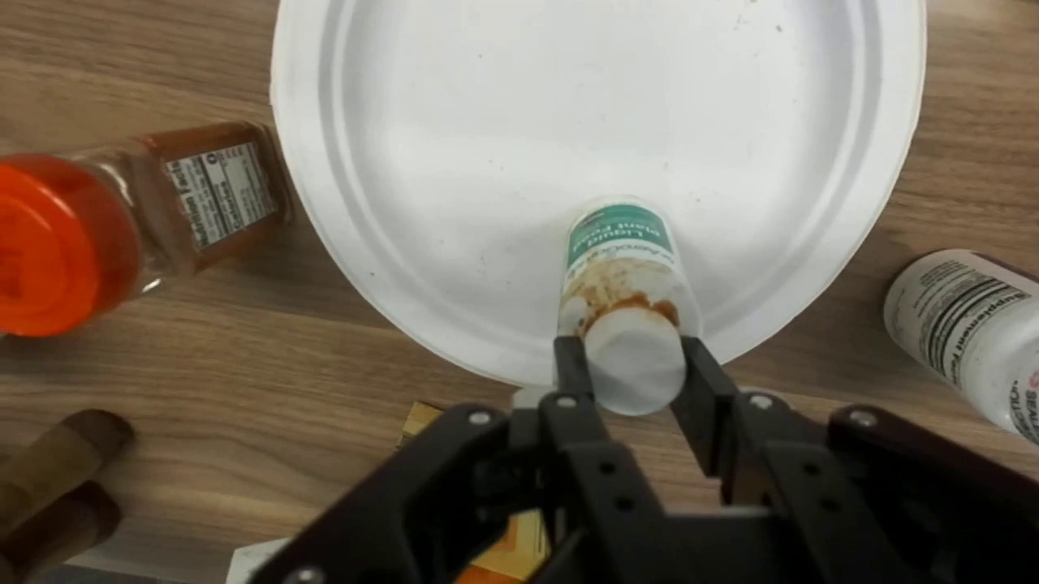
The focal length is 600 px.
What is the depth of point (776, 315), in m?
0.23
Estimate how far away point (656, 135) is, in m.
0.23
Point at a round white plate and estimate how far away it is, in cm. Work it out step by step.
Position in the image: (520, 105)
Edges: (305, 208), (883, 208)
Apparent size = 883 − 305 = 578 px
Actual size ≈ 21.3 cm
Distance from the camera = focal length × actual size ÷ apparent size = 600 × 21.3 ÷ 578 = 22.1 cm
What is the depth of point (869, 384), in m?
0.26
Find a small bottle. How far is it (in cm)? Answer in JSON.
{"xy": [624, 243], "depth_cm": 18.7}
